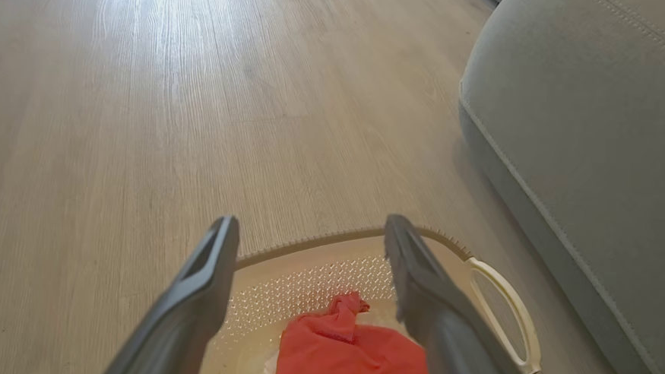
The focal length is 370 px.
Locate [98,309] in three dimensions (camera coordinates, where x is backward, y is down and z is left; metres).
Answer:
(-0.455, 0.154, 0.294)

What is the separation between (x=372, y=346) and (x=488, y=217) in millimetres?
322

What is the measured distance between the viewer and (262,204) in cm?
57.7

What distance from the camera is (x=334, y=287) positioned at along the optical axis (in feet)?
1.437

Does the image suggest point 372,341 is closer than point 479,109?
Yes

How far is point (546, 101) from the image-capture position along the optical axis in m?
0.454

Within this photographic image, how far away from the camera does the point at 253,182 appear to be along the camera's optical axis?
602mm

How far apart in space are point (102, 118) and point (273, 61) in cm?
36.2

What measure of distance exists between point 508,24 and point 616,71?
0.169m

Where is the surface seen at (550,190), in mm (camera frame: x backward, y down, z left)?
(-468, 4, -271)

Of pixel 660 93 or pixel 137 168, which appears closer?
pixel 660 93

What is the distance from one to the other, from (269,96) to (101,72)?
34.6cm

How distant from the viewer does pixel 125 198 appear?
55.7 cm

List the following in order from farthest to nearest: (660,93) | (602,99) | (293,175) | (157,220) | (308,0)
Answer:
1. (308,0)
2. (293,175)
3. (157,220)
4. (602,99)
5. (660,93)

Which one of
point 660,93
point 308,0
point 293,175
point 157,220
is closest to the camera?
point 660,93

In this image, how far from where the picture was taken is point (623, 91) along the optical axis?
1.218 ft

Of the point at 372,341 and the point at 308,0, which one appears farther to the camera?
the point at 308,0

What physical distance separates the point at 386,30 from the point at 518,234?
2.036 ft

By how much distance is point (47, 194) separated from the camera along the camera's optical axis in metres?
0.547

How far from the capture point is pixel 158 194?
1.864ft

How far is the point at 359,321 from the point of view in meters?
0.464

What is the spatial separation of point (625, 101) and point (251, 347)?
0.474 metres

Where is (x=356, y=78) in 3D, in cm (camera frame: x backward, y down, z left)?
(-81.4, -23.7, -5.2)
